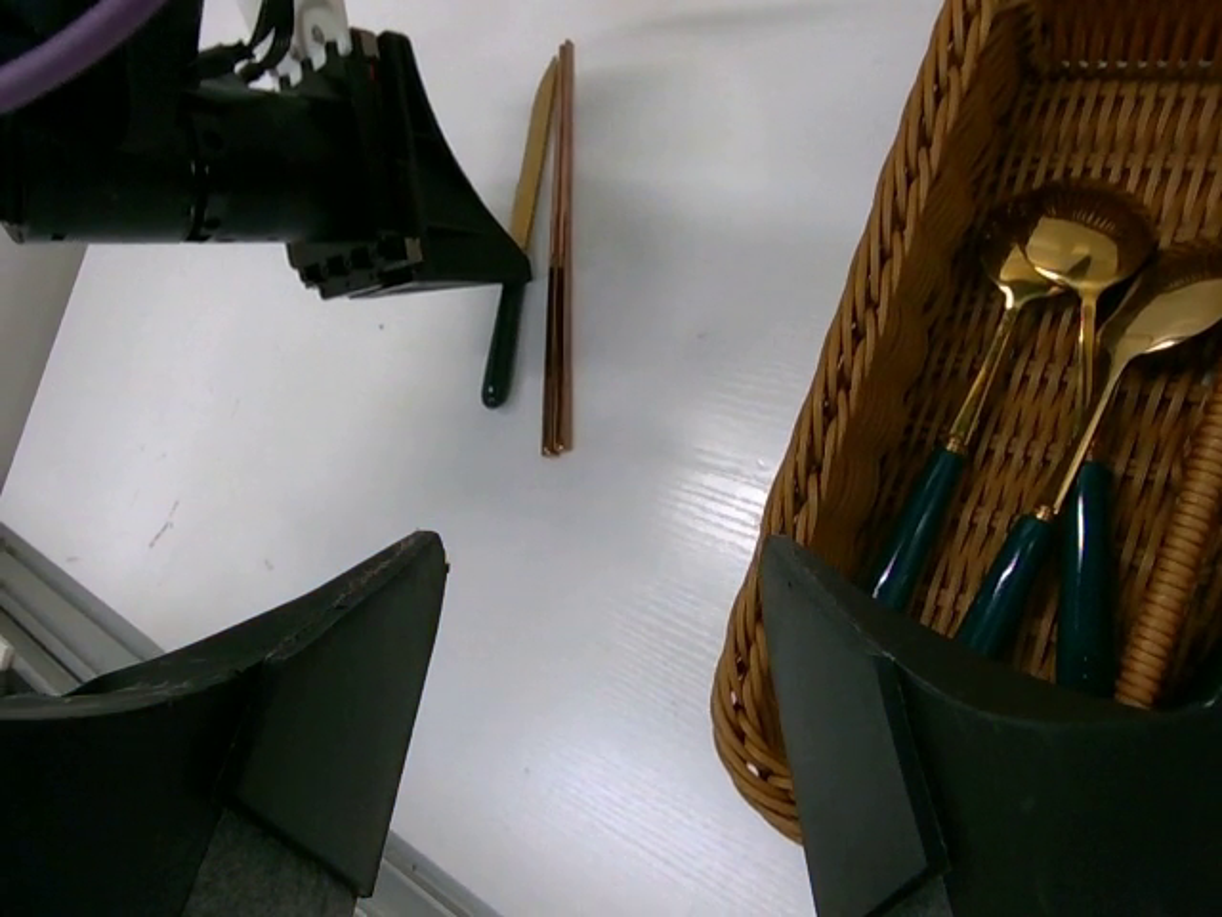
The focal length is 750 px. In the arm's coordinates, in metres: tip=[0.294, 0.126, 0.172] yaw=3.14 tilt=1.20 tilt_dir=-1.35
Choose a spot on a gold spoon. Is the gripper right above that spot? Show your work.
Gold spoon: pixel (1173, 304)
Going straight down, the gripper lands at: (826, 601)
Gap right in the image ≈ 0.119 m
Gap up in the image ≈ 0.083 m
Image right, in the arm's axes = (cos(yaw), sin(yaw)) = (cos(3.14), sin(3.14)) = (-1.000, 0.002)
Image up, in the arm's axes = (-sin(yaw), cos(yaw)) = (-0.002, -1.000)
Move = gap right × image right + gap up × image up = 0.119 × (-1.000, 0.002) + 0.083 × (-0.002, -1.000) = (-0.119, -0.083) m
New position = tip + move = (0.294, 0.126) + (-0.119, -0.083) = (0.175, 0.043) m
Distance to move = √((-0.119)² + (-0.083)²) = 0.145 m
Lined up (within 0.02 m)? 0.145 ≥ 0.02, so no
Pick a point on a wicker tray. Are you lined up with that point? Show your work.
Wicker tray: pixel (1037, 90)
Going straight down, the gripper lands at: (826, 601)
Gap right in the image ≈ 0.094 m
Gap up in the image ≈ 0.176 m
Image right, in the arm's axes = (cos(yaw), sin(yaw)) = (cos(3.14), sin(3.14)) = (-1.000, 0.002)
Image up, in the arm's axes = (-sin(yaw), cos(yaw)) = (-0.002, -1.000)
Move = gap right × image right + gap up × image up = 0.094 × (-1.000, 0.002) + 0.176 × (-0.002, -1.000) = (-0.094, -0.176) m
New position = tip + move = (0.294, 0.126) + (-0.094, -0.176) = (0.200, -0.050) m
Distance to move = √((-0.094)² + (-0.176)²) = 0.200 m
Lined up (within 0.02 m)? 0.200 ≥ 0.02, so no
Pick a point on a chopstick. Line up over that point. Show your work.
Chopstick: pixel (558, 367)
Going straight down, the gripper lands at: (826, 601)
Gap right in the image ≈ -0.121 m
Gap up in the image ≈ 0.115 m
Image right, in the arm's axes = (cos(yaw), sin(yaw)) = (cos(3.14), sin(3.14)) = (-1.000, 0.002)
Image up, in the arm's axes = (-sin(yaw), cos(yaw)) = (-0.002, -1.000)
Move = gap right × image right + gap up × image up = -0.121 × (-1.000, 0.002) + 0.115 × (-0.002, -1.000) = (0.121, -0.115) m
New position = tip + move = (0.294, 0.126) + (0.121, -0.115) = (0.415, 0.011) m
Distance to move = √(0.121² + (-0.115)²) = 0.167 m
Lined up already (within 0.02 m)? 0.167 ≥ 0.02, so no
